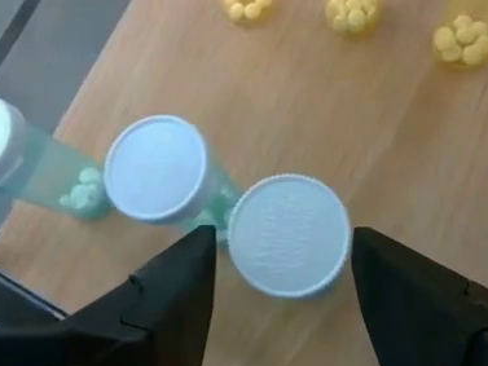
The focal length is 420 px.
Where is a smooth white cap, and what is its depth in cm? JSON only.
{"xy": [161, 176], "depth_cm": 9.7}
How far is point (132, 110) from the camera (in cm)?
17.8
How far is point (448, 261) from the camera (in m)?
0.14
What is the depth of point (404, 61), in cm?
15.9
